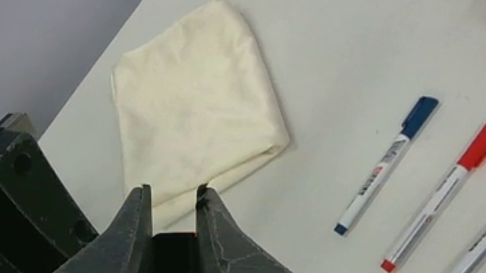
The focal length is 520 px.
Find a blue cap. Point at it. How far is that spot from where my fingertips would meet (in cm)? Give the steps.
Where the fingertips would meet: pixel (175, 194), depth: about 14.9 cm
Blue cap: pixel (415, 119), depth: about 43.7 cm
Forward = object depth - fingertip depth = 43.7 - 14.9 = 28.8 cm
Right of the fingertips: about 19.8 cm
Down from the fingertips: about -3.0 cm
Straight-line distance = sqrt(forward^2 + right^2 + down^2) = sqrt(28.8^2 + 19.8^2 + (-3.0)^2) = 35.1 cm
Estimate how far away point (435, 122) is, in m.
0.434
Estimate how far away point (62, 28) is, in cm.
77.9
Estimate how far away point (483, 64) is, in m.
0.432
